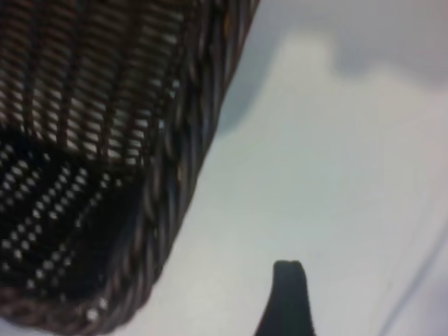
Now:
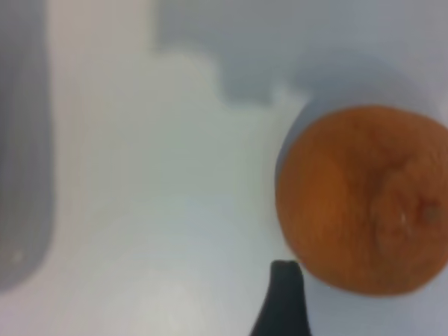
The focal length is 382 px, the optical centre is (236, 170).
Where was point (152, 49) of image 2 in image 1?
[416, 23]
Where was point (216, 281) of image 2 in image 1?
[389, 209]
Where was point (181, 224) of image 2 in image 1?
[382, 157]
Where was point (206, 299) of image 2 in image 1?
[376, 220]
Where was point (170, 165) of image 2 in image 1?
[393, 110]
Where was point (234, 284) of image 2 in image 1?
[402, 217]
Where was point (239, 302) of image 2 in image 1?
[400, 232]
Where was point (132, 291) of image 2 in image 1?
[327, 193]
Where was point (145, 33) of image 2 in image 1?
[416, 11]
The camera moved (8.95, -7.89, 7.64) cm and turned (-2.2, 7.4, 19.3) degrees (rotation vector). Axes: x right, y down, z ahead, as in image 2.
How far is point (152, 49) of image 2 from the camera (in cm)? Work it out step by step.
Same point in image 1: (416, 23)
Lens distortion: small
Without the rotation = (416, 23) rotated by (2.2, -7.4, -19.3) degrees = (304, -30)
Shift in x = 304 - 152 = 152 px
Pixels from centre = 304 - 236 = 68 px
Depth = (focal length · move right - pixels from centre · move ahead) / shift = (382 · 8.95 - 68 · 7.64) / 152 = (3418.9 - 519.52) / 152 = 2899.38 / 152 = 19.1 cm
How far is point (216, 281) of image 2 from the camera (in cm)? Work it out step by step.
Same point in image 1: (389, 209)
Lens distortion: small
Without the rotation = (389, 209) rotated by (2.2, -7.4, -19.3) degrees = (337, 151)
Shift in y = 151 - 281 = -130 px
Pixels from centre = 151 - 170 = -19 px
Depth = (focal length · move down - pixels from centre · move ahead) / shift = (382 · (-7.89) - (-19) · 7.64) / (-130) = (-3013.98 - (-145.16)) / (-130) = -2868.82 / (-130) = 22.1 cm
